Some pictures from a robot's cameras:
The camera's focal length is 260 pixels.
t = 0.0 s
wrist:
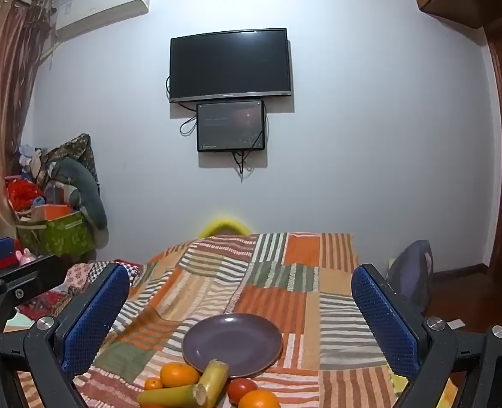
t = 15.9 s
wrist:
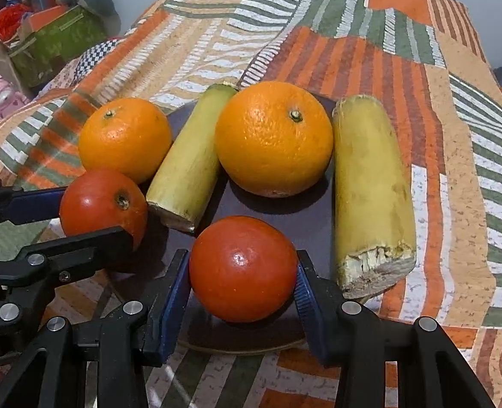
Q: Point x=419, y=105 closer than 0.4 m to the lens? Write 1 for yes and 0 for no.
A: 1
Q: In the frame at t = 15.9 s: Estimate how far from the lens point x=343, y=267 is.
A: approx. 0.1 m
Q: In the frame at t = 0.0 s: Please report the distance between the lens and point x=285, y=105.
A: approx. 1.5 m
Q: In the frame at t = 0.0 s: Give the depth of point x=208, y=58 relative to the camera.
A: approx. 1.4 m
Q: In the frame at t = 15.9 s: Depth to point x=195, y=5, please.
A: approx. 0.3 m
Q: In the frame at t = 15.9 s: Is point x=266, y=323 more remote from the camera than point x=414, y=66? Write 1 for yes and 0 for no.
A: 0
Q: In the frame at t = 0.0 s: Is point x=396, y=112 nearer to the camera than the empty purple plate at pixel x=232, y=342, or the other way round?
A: the empty purple plate at pixel x=232, y=342
